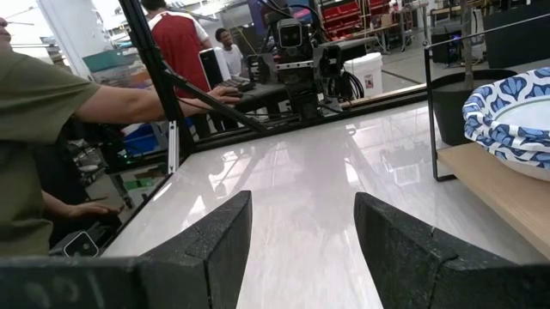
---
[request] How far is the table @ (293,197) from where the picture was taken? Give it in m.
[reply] 0.460 m.
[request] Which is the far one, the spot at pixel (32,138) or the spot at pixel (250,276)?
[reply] The spot at pixel (32,138).
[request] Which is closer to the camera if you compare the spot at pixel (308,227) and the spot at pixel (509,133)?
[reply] The spot at pixel (509,133).
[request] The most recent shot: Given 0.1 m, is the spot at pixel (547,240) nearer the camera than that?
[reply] No.
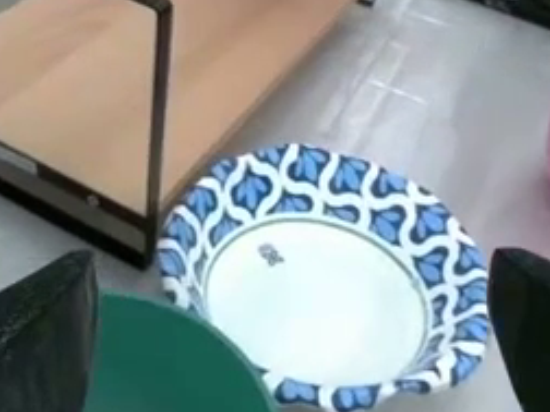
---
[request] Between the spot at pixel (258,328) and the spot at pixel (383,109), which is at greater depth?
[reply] The spot at pixel (383,109).
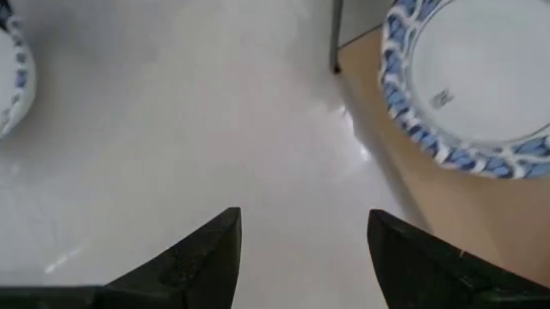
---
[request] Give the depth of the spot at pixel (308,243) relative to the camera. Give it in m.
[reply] 0.364 m.
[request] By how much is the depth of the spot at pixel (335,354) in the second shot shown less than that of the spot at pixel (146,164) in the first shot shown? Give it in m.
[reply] 0.423 m.
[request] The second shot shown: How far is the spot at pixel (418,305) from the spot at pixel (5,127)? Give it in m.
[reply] 0.269 m.
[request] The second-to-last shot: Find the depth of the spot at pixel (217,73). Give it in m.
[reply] 0.501 m.
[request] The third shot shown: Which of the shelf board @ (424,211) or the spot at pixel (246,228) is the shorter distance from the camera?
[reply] The shelf board @ (424,211).
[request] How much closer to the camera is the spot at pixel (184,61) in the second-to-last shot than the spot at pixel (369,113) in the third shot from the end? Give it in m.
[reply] 0.259 m.
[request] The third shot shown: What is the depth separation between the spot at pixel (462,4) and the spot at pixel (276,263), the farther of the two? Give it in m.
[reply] 0.086 m.
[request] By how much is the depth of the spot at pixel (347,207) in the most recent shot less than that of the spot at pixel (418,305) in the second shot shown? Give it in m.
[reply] 0.067 m.
